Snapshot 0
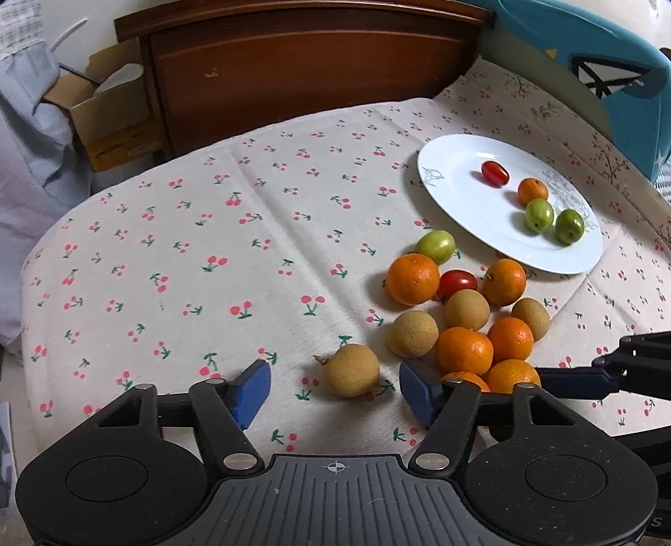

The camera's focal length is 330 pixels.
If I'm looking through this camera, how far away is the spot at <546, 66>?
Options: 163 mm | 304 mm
304 mm
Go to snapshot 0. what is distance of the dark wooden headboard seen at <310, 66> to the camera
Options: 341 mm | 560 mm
341 mm
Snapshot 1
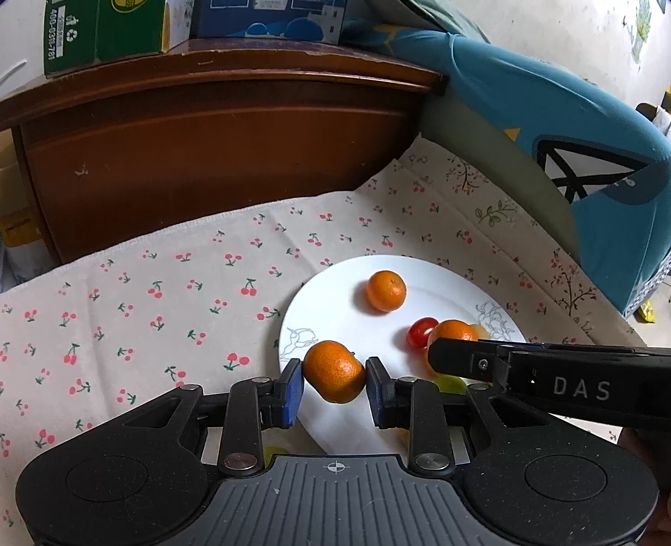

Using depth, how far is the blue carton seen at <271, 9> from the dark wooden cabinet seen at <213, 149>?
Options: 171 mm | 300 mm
300 mm
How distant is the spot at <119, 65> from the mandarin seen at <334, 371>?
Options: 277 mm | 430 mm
277 mm
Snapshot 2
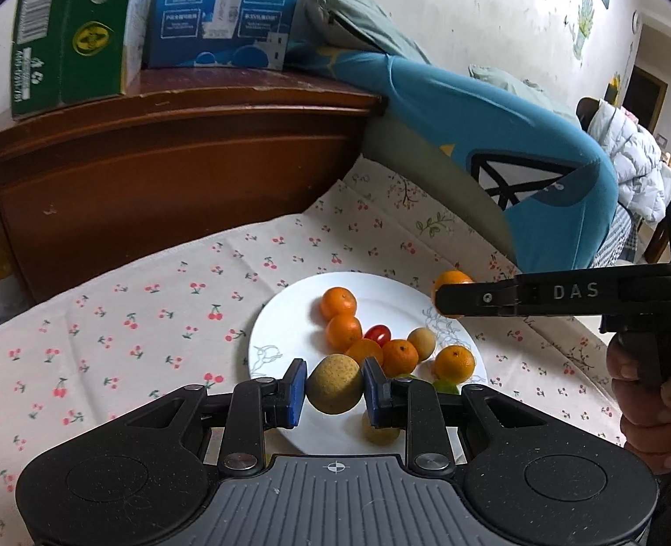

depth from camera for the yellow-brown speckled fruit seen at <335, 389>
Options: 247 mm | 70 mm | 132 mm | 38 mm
132 mm
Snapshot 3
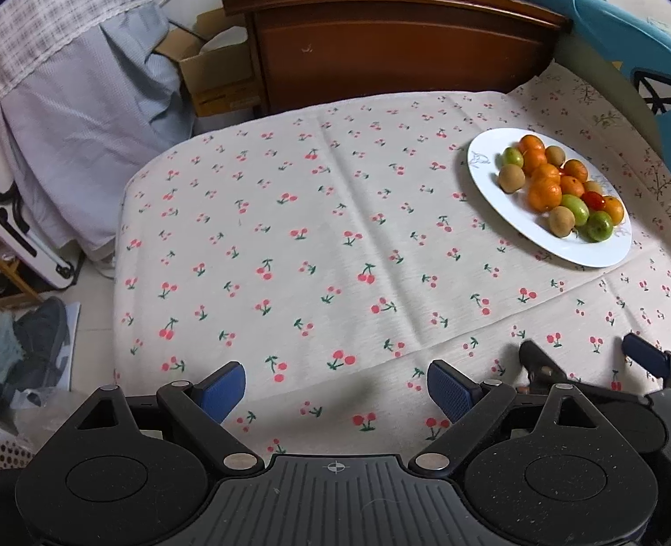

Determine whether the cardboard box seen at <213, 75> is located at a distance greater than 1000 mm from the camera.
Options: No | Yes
No
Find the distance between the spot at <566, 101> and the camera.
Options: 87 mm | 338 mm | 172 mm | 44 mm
338 mm
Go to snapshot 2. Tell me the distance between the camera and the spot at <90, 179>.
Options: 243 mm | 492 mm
243 mm
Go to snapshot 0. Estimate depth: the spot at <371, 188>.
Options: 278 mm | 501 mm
278 mm
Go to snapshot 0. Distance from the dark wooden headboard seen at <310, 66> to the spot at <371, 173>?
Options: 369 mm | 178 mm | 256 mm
178 mm
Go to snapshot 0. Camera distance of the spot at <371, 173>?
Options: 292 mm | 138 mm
292 mm
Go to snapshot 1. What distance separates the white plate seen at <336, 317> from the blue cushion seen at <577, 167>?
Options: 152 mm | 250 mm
250 mm
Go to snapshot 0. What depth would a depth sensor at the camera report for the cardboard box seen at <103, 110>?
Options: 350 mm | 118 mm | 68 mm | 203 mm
350 mm
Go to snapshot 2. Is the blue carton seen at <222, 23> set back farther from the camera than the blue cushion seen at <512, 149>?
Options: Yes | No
Yes
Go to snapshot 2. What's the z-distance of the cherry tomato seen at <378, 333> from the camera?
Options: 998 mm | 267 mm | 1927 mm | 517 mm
267 mm
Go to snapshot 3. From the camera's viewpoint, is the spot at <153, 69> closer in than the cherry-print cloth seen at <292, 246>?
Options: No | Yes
No
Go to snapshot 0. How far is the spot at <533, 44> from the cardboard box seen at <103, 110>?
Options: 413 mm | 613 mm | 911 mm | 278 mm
613 mm
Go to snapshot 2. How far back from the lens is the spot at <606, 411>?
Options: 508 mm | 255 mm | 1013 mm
255 mm
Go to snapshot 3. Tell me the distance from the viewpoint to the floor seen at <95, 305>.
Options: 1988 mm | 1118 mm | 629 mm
629 mm
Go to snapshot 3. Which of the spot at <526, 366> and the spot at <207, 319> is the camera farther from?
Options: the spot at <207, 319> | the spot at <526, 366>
the spot at <207, 319>
